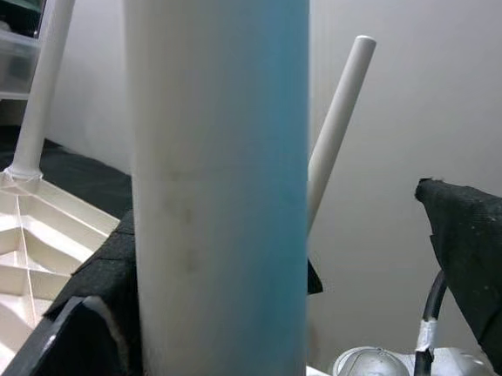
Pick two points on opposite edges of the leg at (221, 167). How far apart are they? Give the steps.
True size ≈ 3.1 cm
Edges: (132, 167), (306, 167)
Size in the image = 306 − 132 = 174 px
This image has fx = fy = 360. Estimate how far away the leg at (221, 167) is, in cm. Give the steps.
Distance = focal length × true size / size in the image = 360 × 3.1 / 174 = 6.4 cm
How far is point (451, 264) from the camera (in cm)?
8.4
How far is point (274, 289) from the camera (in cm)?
6.4
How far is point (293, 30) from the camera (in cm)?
6.1
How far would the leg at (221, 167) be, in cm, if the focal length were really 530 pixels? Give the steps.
Distance = focal length × true size / size in the image = 530 × 3.1 / 174 = 9.4 cm
